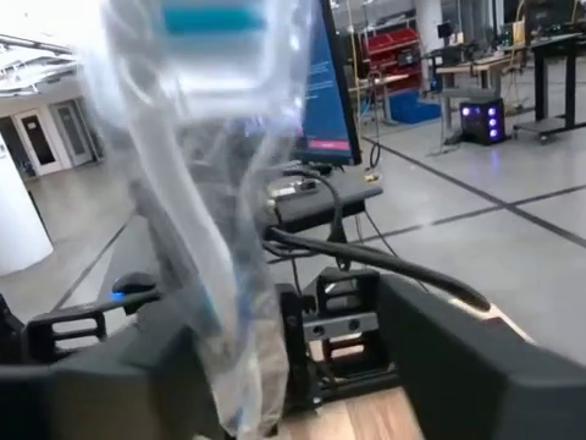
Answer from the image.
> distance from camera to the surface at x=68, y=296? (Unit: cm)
Estimated at 313.3 centimeters.
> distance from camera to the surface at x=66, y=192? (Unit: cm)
Estimated at 555.1 centimeters.
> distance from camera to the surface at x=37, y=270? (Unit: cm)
Estimated at 386.9 centimeters.
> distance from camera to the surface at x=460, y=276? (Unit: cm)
Estimated at 246.3 centimeters.
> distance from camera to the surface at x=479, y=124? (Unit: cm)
Estimated at 489.7 centimeters.
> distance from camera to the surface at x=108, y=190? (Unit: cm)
Estimated at 578.3 centimeters.
